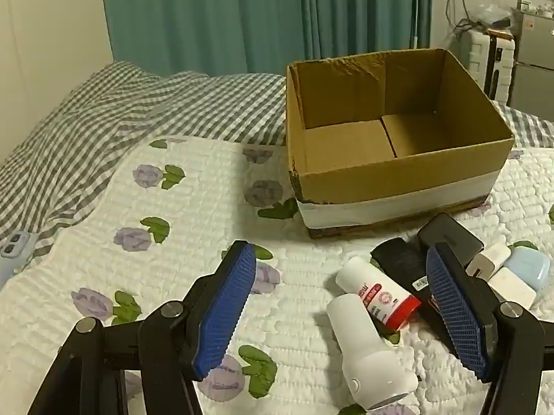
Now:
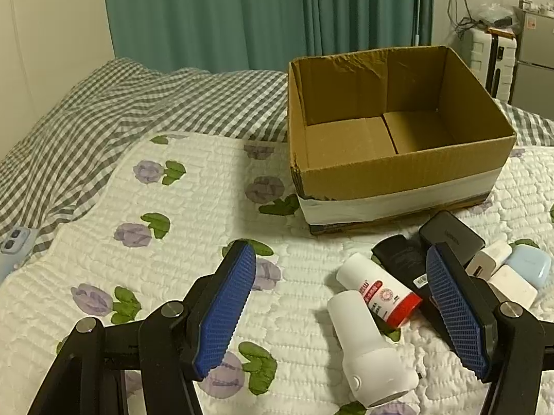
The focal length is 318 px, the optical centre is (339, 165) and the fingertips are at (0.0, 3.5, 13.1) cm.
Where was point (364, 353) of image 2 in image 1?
[364, 356]
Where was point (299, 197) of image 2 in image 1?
[298, 201]
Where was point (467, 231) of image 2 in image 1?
[465, 233]
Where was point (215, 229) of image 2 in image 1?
[214, 233]
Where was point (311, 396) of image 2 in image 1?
[310, 398]
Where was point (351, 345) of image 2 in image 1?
[350, 348]
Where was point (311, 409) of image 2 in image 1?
[310, 411]
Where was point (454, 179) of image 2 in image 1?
[453, 181]
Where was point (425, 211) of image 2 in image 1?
[424, 214]
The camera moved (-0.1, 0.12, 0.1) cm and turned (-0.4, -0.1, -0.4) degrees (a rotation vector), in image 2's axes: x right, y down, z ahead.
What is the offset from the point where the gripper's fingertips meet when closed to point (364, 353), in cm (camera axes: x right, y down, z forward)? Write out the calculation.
In image 1: (364, 356)
Lens distortion: too large to triangulate
Estimated depth ≈ 19.8 cm
Right of the camera ≈ 1.8 cm
Down from the camera ≈ 13.4 cm
From the fingertips = (right, down, depth) - fingertips = (1.8, 13.4, 19.8) - (0.0, 3.5, 13.1) = (1.8, 9.9, 6.7) cm
Would closing now pinch that exact spot? no
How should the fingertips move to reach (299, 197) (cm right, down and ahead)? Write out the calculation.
In image 1: (298, 201)
Lens distortion: small
Corrected for the turn = (298, 201) rotated by (0.4, 0.1, 0.4) degrees = (298, 198)
Shift in x = 298 - 299 = -1 px, too small to triangulate
Estimated depth ≈ 28.2 cm
Right of the camera = (x - centre x) · depth / focal length = (299 - 339) · 28.2 / 318 = -3.5 cm
Down from the camera = (y - centre y) · depth / focal length = (197 - 165) · 28.2 / 318 = 2.8 cm
From the fingertips = (right, down, depth) - fingertips = (-3.5, 2.8, 28.2) - (0.0, 3.5, 13.1) = (-3.5, -0.7, 15.1) cm
Would closing now pinch that exact spot? no
